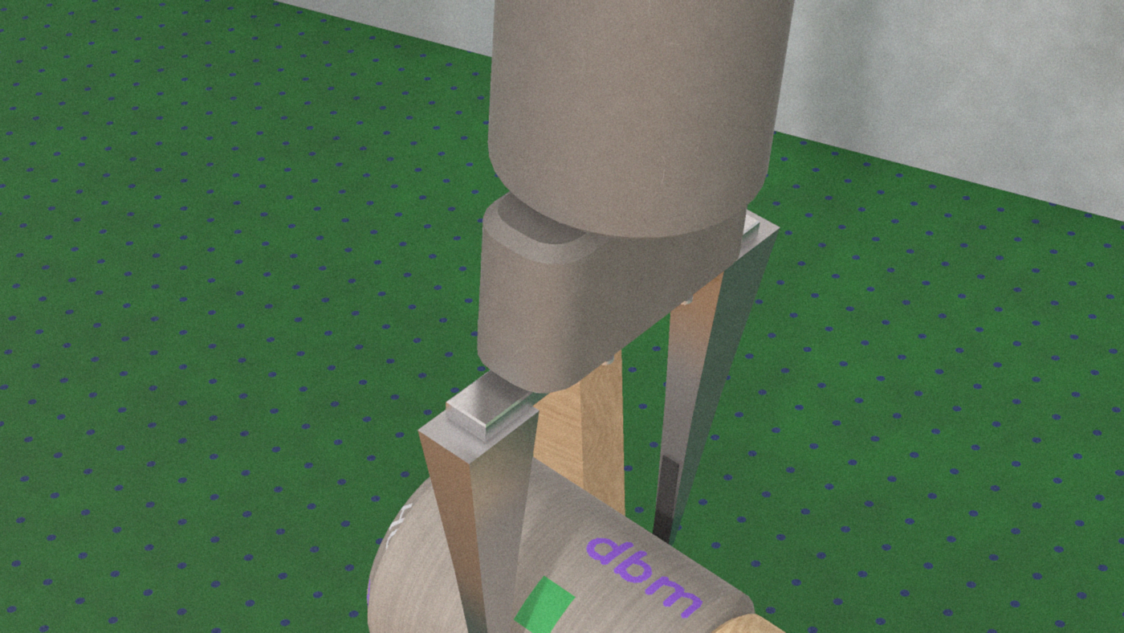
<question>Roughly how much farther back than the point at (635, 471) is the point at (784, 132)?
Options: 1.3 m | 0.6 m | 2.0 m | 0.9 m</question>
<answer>0.6 m</answer>
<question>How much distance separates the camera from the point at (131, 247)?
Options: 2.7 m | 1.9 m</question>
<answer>2.7 m</answer>
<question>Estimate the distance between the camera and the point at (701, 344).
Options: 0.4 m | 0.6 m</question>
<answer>0.6 m</answer>
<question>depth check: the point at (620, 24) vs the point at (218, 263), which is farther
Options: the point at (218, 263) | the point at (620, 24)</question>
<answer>the point at (218, 263)</answer>
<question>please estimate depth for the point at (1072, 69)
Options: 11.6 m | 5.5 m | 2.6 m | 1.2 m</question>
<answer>2.6 m</answer>
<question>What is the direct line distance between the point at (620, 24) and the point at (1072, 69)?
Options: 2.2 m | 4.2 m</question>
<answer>2.2 m</answer>
